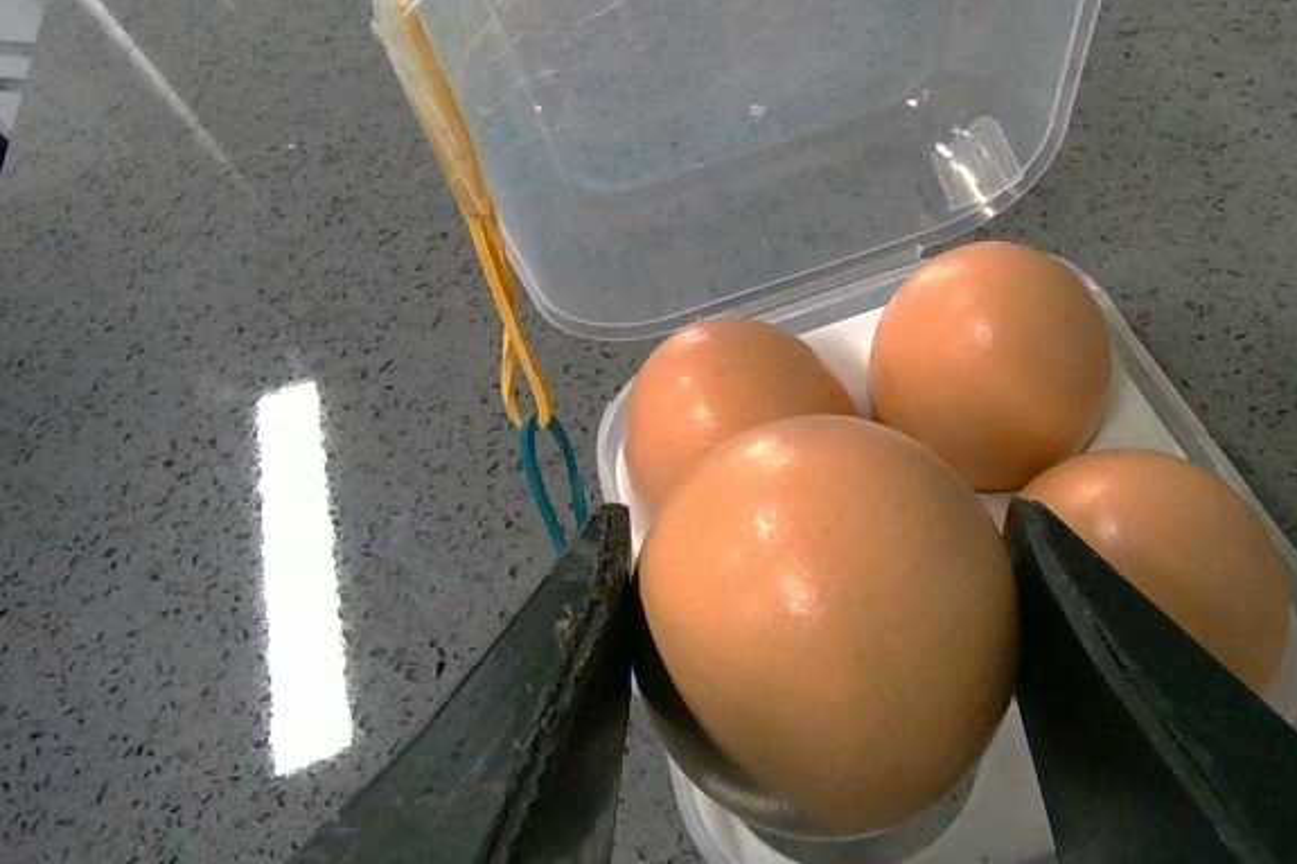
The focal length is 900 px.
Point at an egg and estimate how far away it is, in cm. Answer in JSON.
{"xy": [824, 576], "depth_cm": 8.1}
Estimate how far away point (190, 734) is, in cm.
18.4
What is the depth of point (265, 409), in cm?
23.5
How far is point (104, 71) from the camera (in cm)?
35.5
